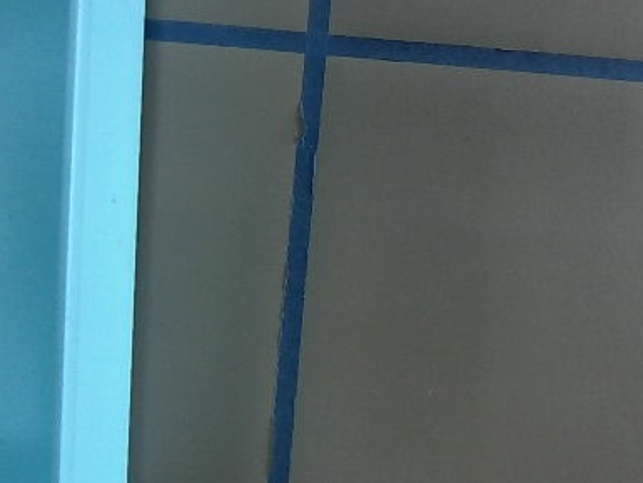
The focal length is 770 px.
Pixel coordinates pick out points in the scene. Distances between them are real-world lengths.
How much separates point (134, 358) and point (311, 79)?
6.22 inches

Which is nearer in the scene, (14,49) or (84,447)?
(84,447)

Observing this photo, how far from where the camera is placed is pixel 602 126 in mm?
364

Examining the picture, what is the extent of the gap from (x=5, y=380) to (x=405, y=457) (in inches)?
7.58

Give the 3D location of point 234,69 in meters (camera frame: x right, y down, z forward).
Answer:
(-0.041, -0.082, 0.376)

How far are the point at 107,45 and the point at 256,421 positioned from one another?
182mm

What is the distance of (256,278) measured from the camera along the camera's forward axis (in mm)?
374

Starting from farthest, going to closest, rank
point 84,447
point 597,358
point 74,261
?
1. point 597,358
2. point 84,447
3. point 74,261

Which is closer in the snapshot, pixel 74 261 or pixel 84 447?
pixel 74 261

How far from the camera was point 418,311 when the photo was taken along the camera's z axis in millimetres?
369

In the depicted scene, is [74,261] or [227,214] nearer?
[74,261]

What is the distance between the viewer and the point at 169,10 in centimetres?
37.8

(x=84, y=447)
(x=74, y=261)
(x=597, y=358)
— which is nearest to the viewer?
(x=74, y=261)

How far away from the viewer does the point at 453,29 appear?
0.369 metres

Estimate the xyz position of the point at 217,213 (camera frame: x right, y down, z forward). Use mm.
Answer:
(-49, -14, 375)

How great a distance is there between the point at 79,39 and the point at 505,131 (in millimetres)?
196

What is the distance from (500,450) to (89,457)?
18.5 cm

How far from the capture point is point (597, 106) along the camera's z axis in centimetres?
36.4

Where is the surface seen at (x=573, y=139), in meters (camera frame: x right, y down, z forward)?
(0.122, -0.049, 0.364)

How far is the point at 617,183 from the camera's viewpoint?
0.363 metres

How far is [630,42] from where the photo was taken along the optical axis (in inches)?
14.29

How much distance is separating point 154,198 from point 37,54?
87 millimetres

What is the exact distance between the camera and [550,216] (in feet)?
1.197
